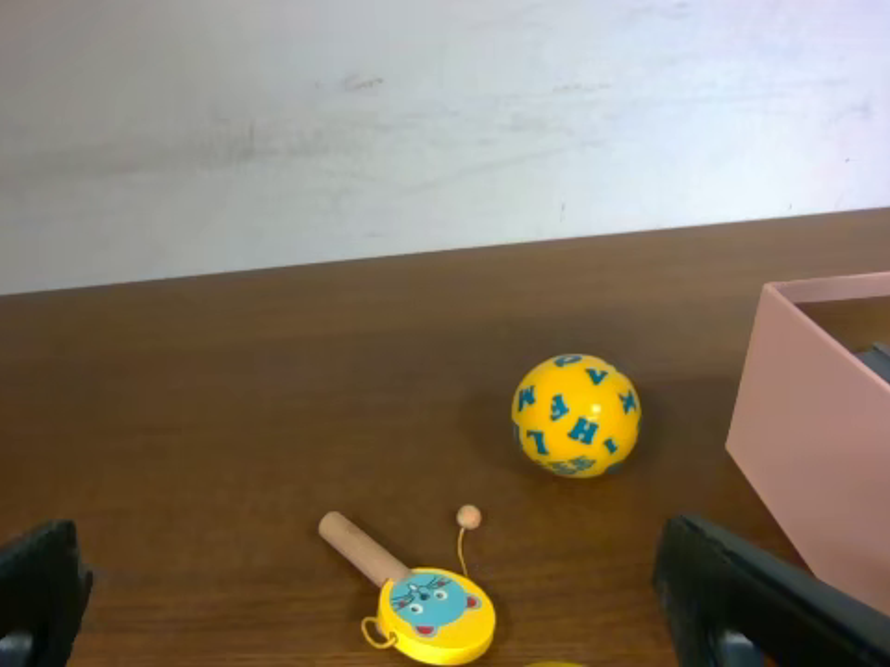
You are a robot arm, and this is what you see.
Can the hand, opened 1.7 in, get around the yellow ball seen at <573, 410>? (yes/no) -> no
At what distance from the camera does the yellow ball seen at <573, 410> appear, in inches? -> about 12.4 in
